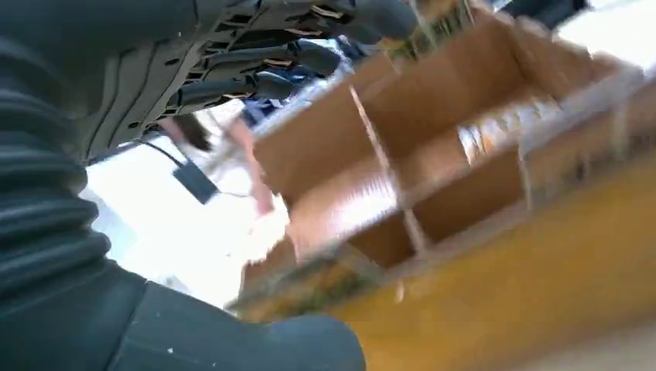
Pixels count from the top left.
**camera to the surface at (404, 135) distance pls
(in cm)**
23.8

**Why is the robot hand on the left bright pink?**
The robot hand on the left isn't pink; it's black or dark grey.

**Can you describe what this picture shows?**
It is a tilted, blurry view of a dark robotic hand near an open brown box with dividers inside, with part of a person and a bright white area in the background.

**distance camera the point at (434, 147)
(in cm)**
23.1

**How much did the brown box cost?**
The photo doesn't show what the box cost, so I can't tell.

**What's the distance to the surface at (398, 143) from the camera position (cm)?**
24.0

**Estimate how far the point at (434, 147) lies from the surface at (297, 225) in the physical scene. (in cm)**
11.6

